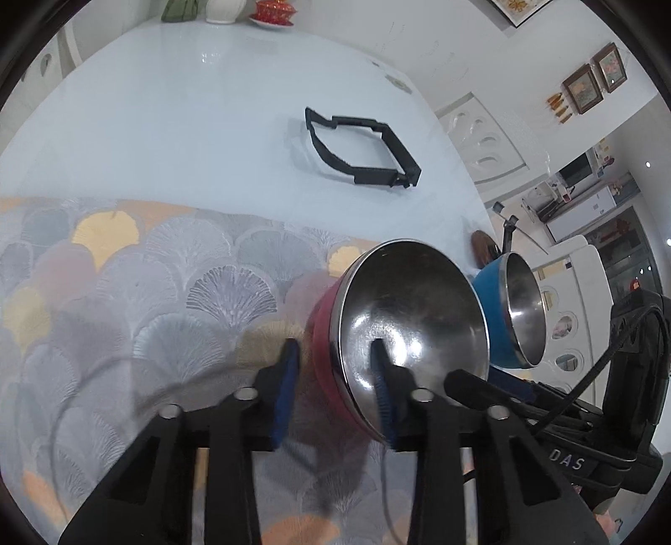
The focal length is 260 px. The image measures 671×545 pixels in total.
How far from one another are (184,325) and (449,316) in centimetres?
17.0

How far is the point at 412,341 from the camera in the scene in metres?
0.171

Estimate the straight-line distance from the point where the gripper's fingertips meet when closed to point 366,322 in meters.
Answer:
0.041

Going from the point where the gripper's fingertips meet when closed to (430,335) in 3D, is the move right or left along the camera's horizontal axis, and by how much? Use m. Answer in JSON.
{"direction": "right", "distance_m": 0.069}

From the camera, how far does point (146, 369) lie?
11.0 cm

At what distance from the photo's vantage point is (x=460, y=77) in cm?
50.9

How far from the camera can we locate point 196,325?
13.3 cm

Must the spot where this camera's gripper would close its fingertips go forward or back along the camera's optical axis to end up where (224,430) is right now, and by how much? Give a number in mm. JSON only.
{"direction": "back", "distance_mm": 71}

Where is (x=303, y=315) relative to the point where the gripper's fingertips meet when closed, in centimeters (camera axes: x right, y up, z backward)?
(-1.9, 1.2, -3.4)

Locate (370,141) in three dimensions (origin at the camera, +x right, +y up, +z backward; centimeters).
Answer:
(5.1, 18.3, -30.3)

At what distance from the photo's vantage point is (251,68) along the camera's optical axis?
0.268 metres

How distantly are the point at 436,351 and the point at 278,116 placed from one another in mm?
283

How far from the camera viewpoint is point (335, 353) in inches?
3.99

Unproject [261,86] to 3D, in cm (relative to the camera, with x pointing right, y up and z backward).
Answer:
(-9.3, 25.3, -25.8)

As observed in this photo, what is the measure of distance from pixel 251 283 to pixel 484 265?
0.966ft

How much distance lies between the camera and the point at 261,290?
0.520 feet

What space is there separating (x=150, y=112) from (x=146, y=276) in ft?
0.630

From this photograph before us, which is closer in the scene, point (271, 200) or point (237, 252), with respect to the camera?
point (237, 252)

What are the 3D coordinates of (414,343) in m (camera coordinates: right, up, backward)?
(0.058, -0.045, -0.171)

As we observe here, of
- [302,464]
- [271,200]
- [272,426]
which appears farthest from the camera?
[271,200]

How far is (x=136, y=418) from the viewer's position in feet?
0.316

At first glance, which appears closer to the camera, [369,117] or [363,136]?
[363,136]

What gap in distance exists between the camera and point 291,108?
0.262 metres

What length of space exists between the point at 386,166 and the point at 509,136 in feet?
1.315

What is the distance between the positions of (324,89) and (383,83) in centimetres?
23.4

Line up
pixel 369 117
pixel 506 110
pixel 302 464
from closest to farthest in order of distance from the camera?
1. pixel 302 464
2. pixel 369 117
3. pixel 506 110

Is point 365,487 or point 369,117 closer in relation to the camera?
point 365,487
